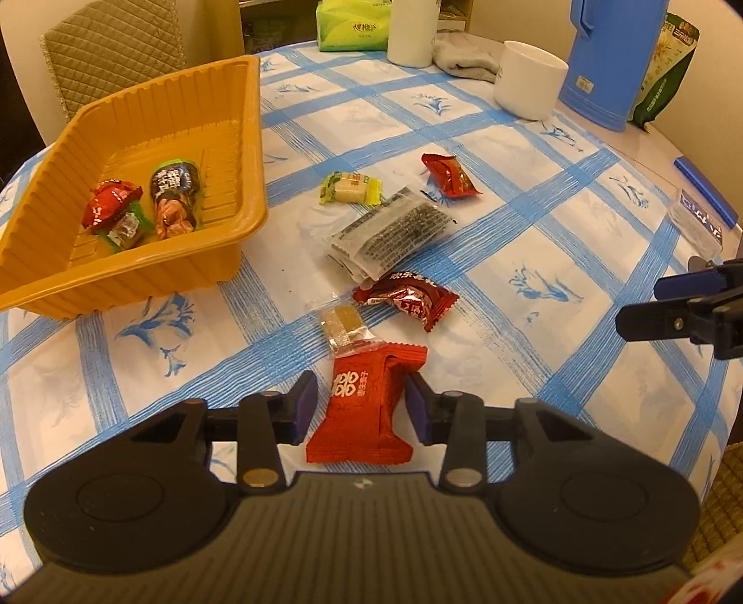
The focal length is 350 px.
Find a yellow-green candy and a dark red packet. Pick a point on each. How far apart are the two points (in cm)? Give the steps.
Yellow-green candy: pixel (351, 187), depth ≈ 24.2 cm
Dark red packet: pixel (409, 297), depth ≈ 18.3 cm
Difference in the image plane ≈ 8.5 cm
Depth difference = 24.2 - 18.3 = 5.9 cm
Total distance = √(difference in the image plane² + depth difference²) = √(8.5² + 5.9²) = 10.3 cm
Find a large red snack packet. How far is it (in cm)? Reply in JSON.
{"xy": [366, 409], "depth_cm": 14.3}
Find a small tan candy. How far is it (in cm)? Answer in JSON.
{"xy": [343, 325], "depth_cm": 18.0}
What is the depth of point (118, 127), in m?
0.274
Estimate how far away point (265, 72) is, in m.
0.400
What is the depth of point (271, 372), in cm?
17.7
